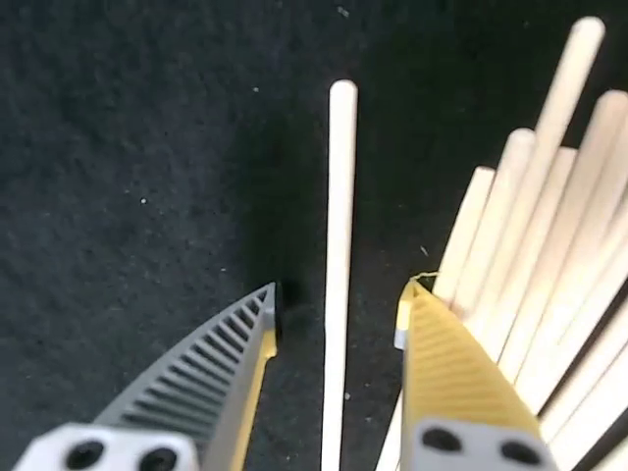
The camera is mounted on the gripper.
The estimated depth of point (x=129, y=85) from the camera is 11 centimetres.
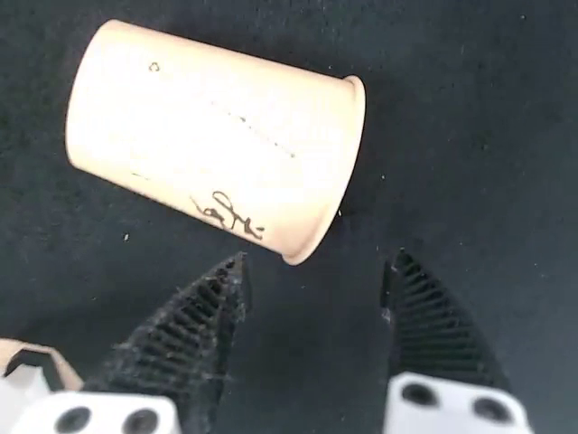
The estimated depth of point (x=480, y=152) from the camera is 21 centimetres.
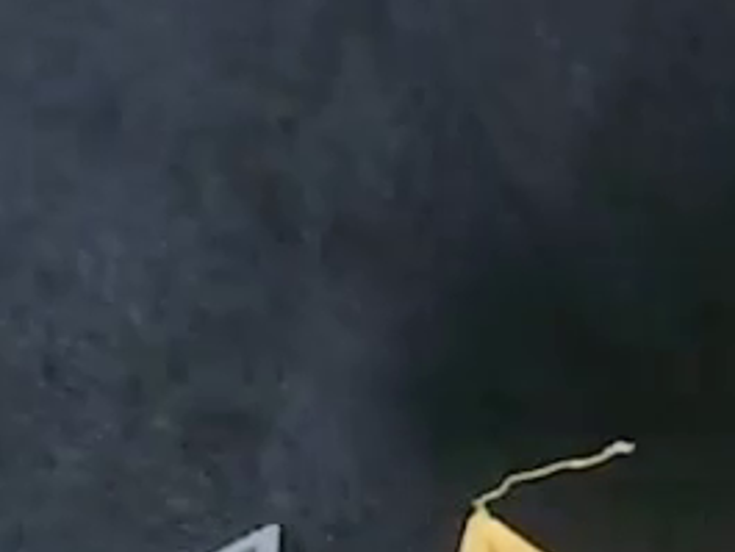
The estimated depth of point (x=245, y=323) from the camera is 16 centimetres.
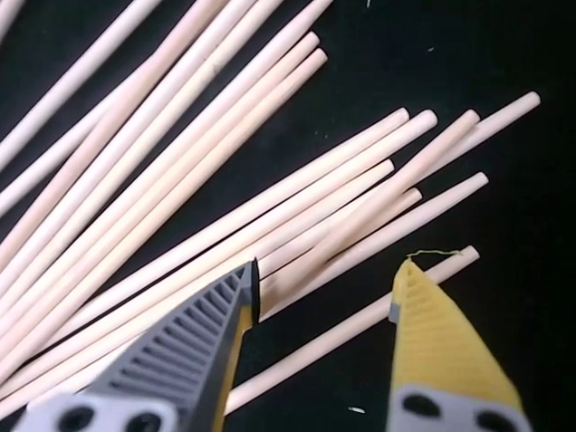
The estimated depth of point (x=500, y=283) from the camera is 13 centimetres.
